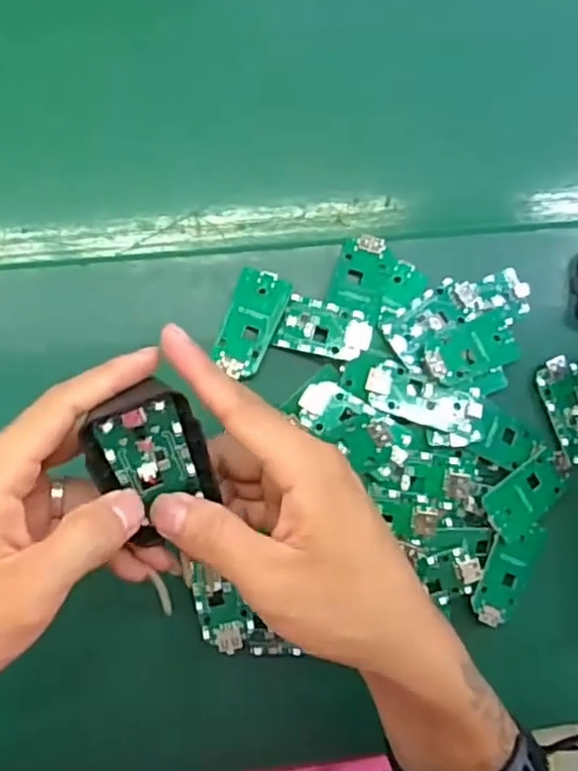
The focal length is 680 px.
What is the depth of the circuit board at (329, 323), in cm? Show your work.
Edge pixels: (281, 319), (371, 343)
True span ≈ 5.4 cm
Span in the image = √((371 − 281)² + (343 − 319)²) = 93 px
Distance from the camera = focal length × true span / span in the image = 680 × 5.4 / 93 = 39.5 cm
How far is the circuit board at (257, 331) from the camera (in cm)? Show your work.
Edge pixels: (272, 273), (230, 377)
True span ≈ 6.4 cm
Span in the image = √((272 − 230)² + (377 − 273)²) = 112 px
Distance from the camera = focal length × true span / span in the image = 680 × 6.4 / 112 = 38.9 cm
